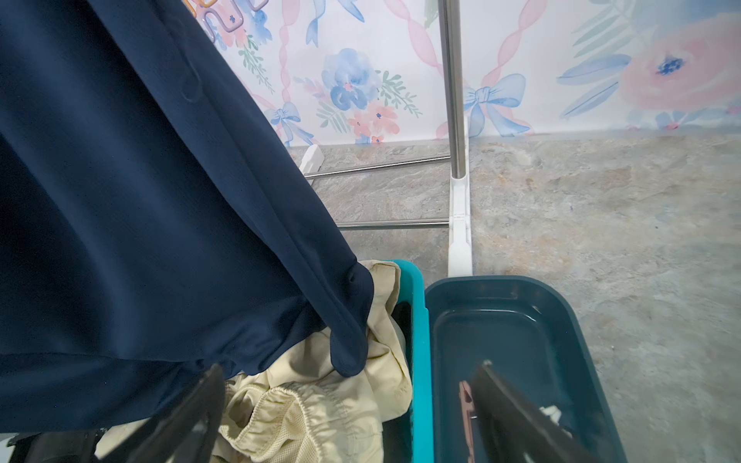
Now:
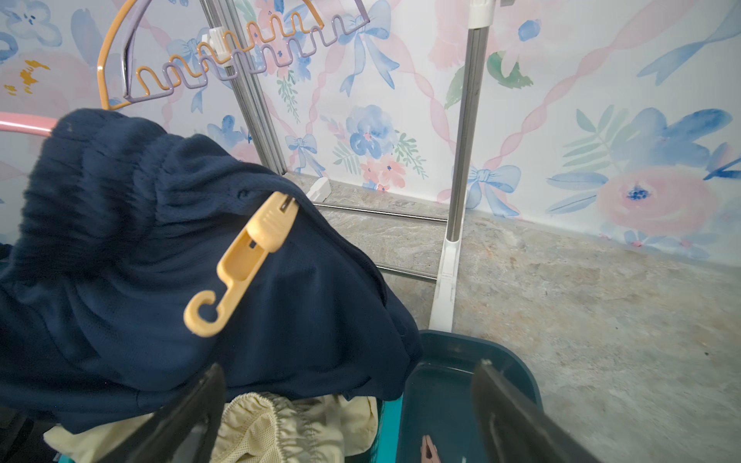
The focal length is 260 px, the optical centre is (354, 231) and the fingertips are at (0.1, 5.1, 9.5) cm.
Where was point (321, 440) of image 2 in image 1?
[355, 414]
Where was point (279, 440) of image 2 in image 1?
[310, 428]
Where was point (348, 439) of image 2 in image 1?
[383, 404]
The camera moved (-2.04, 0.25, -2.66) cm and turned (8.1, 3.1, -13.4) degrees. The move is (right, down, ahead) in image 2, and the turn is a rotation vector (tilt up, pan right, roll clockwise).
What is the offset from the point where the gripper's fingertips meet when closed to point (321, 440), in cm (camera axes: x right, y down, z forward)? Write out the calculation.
Match in image 1: (355, 414)
Lens distortion: small, but non-square pixels can throw off triangulation
Depth ≈ 23.8 cm
Right of the camera ≈ -3.0 cm
Down from the camera ≈ 17.8 cm
Offset = (right, down, depth) - fingertips = (-3.0, 17.8, 23.8) - (0.1, 5.1, 9.5) = (-3.1, 12.7, 14.3) cm
Between the fingers? no
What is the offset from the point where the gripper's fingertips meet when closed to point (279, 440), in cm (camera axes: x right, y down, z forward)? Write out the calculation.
Match in image 1: (310, 428)
Lens distortion: small, but non-square pixels can throw off triangulation
Depth ≈ 21.0 cm
Right of the camera ≈ -6.1 cm
Down from the camera ≈ 15.8 cm
Offset = (right, down, depth) - fingertips = (-6.1, 15.8, 21.0) - (0.1, 5.1, 9.5) = (-6.2, 10.7, 11.5) cm
Between the fingers? no
